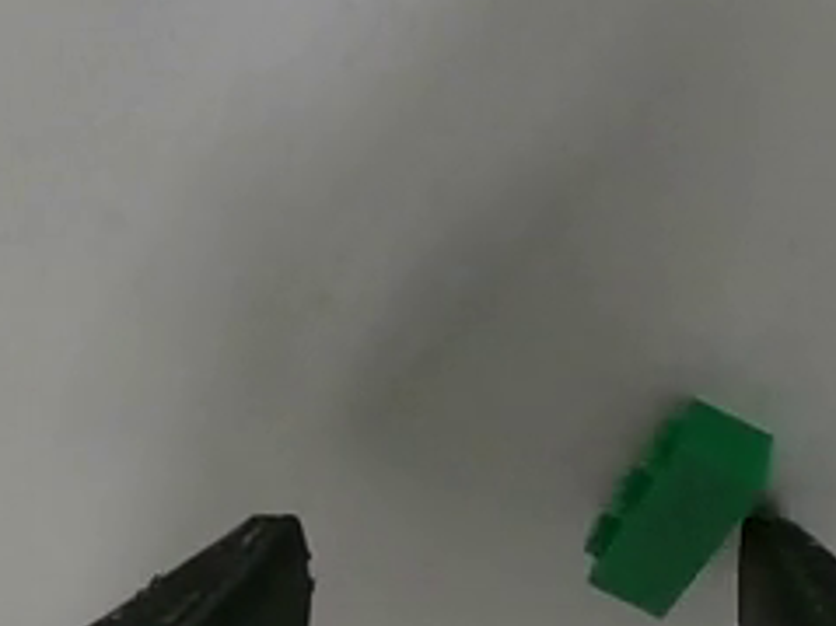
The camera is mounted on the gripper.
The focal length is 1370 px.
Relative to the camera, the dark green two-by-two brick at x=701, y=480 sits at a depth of 13.9 centimetres.
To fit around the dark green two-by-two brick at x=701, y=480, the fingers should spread 1.2 centimetres.
